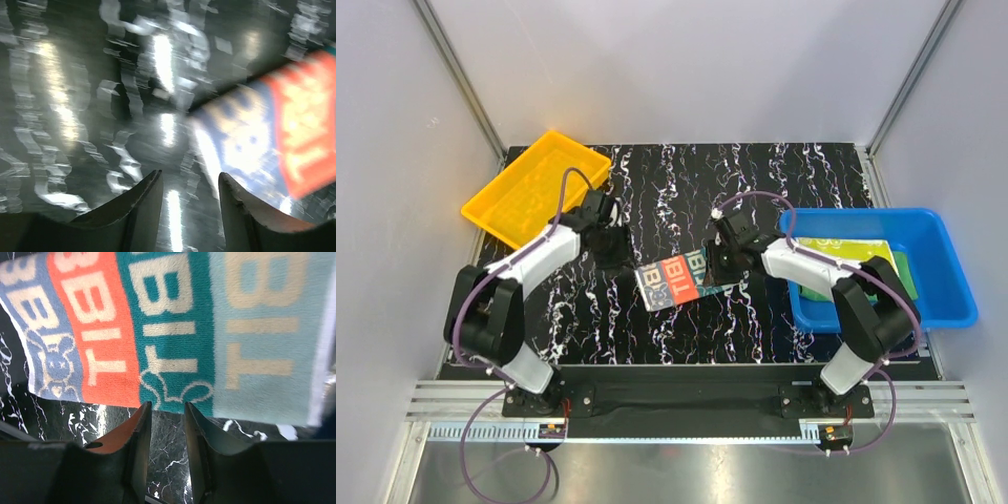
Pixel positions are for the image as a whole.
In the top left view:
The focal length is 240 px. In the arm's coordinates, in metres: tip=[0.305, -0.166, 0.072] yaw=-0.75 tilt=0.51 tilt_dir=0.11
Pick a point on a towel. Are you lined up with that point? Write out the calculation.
Towel: at (289, 133)
Going straight down, the gripper lands at: (166, 136)
Offset right in the picture: about 0.110 m
Offset up in the picture: about -0.002 m
Picture right, in the arm's axes = (cos(yaw), sin(yaw)) = (cos(-0.75), sin(-0.75)) = (0.732, -0.682)
Picture up, in the arm's axes = (-sin(yaw), cos(yaw)) = (0.682, 0.732)
Move = offset right * picture right + offset up * picture up = 0.110 * (0.732, -0.682) + (-0.002) * (0.682, 0.732) = (0.079, -0.076) m
New position = tip + move = (0.305, -0.166) + (0.079, -0.076) = (0.384, -0.242) m
Distance to move = sqrt(0.079^2 + (-0.076)^2) = 0.110 m
Lined up (within 0.02 m)? 0.110 >= 0.02, so no
